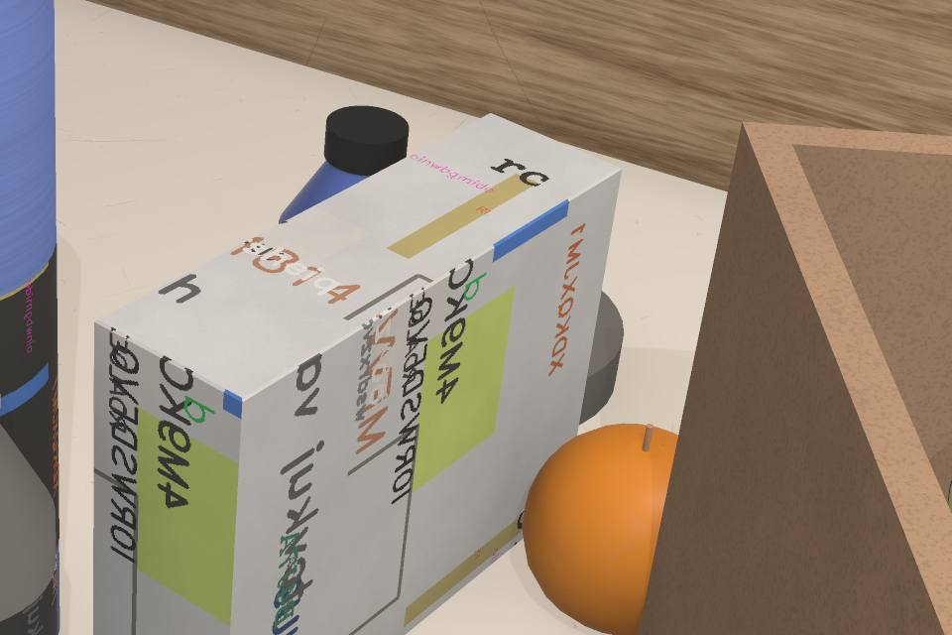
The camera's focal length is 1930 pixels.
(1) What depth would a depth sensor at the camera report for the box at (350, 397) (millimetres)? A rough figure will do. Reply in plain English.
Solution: The box at (350, 397) appears at a camera distance of 582 mm.
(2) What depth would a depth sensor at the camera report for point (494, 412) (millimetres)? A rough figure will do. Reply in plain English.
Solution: Point (494, 412) appears at a camera distance of 669 mm.
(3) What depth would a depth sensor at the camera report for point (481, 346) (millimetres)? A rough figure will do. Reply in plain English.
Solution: Point (481, 346) appears at a camera distance of 641 mm.
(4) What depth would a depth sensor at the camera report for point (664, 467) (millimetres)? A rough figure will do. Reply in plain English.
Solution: Point (664, 467) appears at a camera distance of 665 mm.
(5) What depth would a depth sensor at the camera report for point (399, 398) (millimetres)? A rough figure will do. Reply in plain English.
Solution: Point (399, 398) appears at a camera distance of 608 mm.
